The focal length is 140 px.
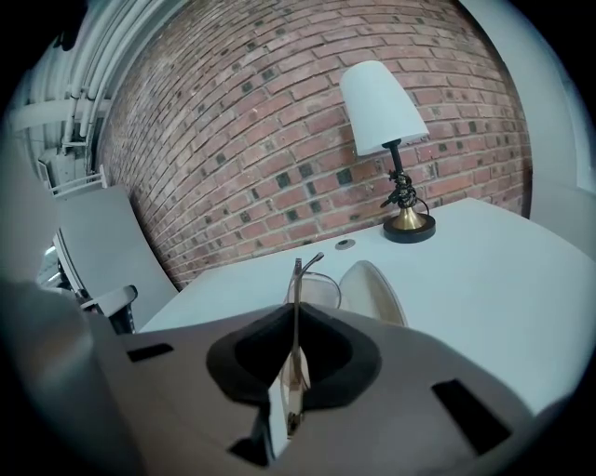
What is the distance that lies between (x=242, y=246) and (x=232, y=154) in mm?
354

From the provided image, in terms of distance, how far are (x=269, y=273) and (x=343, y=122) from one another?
484 mm

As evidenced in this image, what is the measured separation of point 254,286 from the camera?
14.32 inches

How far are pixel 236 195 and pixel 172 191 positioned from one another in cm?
38.3

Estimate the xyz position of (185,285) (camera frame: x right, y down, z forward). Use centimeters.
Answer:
(-80.5, 36.1, 82.1)

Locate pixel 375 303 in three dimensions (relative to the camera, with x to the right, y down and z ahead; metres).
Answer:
(0.093, 0.081, 0.146)

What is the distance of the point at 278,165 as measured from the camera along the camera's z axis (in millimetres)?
406

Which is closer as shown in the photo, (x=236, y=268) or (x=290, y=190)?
(x=290, y=190)

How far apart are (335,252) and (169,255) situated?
101.6 centimetres

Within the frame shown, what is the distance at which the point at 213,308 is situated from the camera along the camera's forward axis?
0.330 meters

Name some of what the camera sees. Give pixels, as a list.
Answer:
- lamp (385,107)
- glasses (316,290)

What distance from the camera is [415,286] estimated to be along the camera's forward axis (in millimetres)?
172

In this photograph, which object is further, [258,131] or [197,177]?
[197,177]

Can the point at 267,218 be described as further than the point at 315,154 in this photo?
Yes

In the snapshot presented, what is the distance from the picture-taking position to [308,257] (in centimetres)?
39.8

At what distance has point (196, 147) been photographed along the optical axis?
42.1 cm

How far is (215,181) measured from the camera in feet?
1.531

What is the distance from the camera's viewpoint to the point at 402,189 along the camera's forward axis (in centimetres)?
26.1
